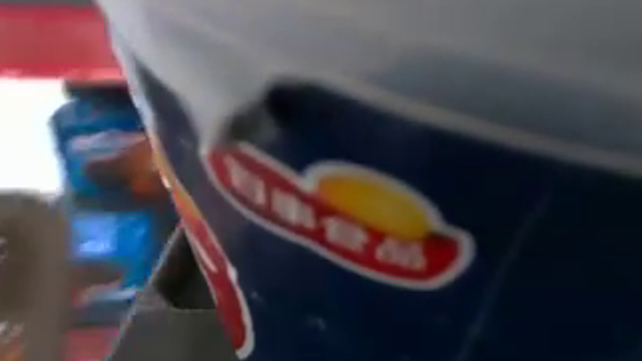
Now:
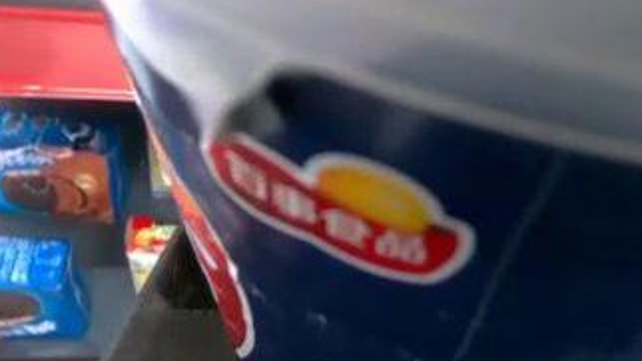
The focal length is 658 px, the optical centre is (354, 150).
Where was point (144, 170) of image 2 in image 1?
hidden
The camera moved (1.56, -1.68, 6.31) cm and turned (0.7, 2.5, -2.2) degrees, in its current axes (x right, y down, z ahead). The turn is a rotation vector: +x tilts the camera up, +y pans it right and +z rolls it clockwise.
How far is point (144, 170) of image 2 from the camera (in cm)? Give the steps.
Same point in image 1: hidden, so can't triangulate
Depth by eye ~ 68.2 cm
